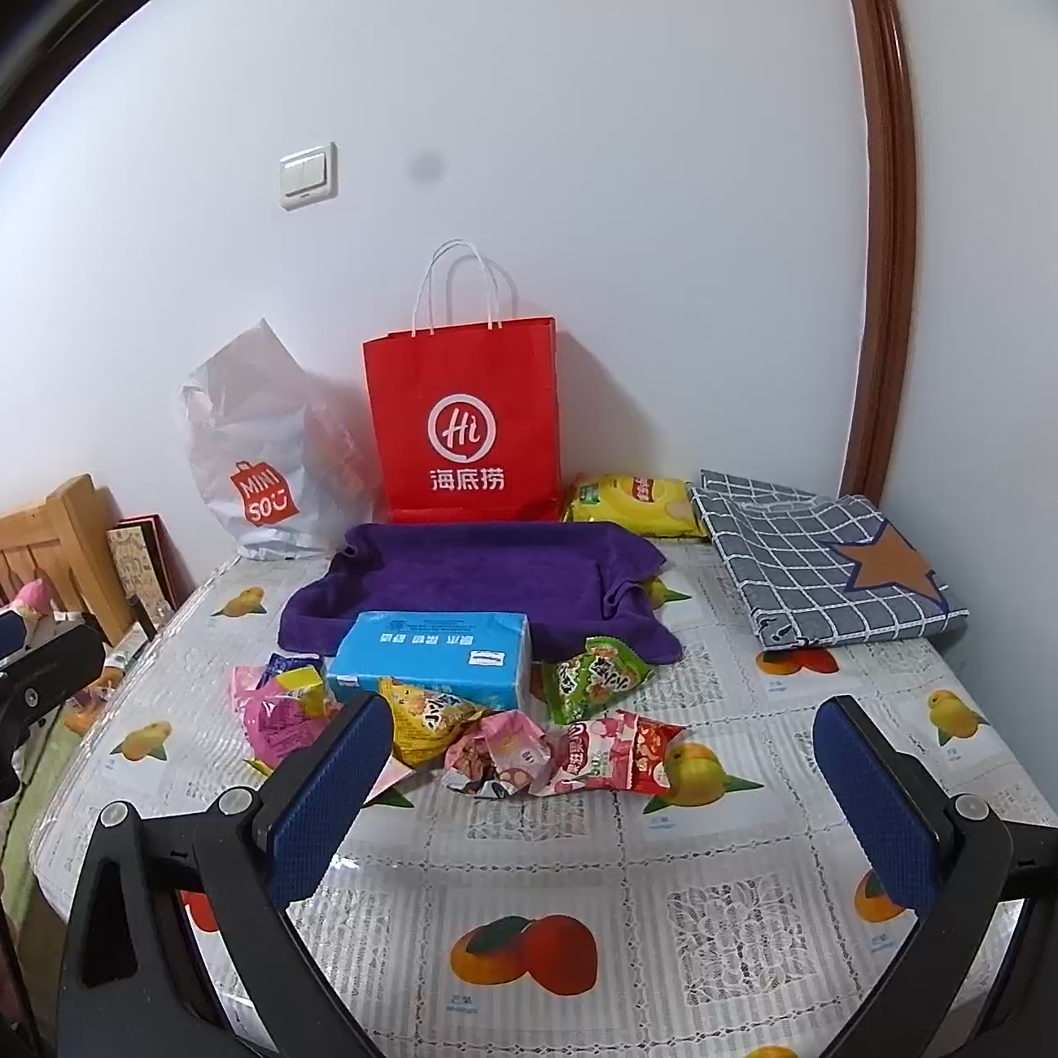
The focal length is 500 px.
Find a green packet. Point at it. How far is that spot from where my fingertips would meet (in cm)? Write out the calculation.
Where the fingertips would meet: at (608, 692), depth: about 12.9 cm
Green packet: at (609, 670), depth: about 38.1 cm
Forward = object depth - fingertip depth = 38.1 - 12.9 = 25.2 cm
Right of the fingertips: about 0.3 cm
Down from the fingertips: about 5.3 cm
Straight-line distance = sqrt(forward^2 + right^2 + down^2) = sqrt(25.2^2 + 0.3^2 + 5.3^2) = 25.8 cm
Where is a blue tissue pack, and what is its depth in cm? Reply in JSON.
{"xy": [469, 655], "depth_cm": 36.0}
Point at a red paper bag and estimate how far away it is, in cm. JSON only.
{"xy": [465, 402], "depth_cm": 54.8}
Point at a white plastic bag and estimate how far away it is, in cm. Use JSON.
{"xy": [275, 465], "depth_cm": 51.6}
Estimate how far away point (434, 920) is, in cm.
22.7
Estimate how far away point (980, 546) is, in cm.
46.1
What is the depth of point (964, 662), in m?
0.480
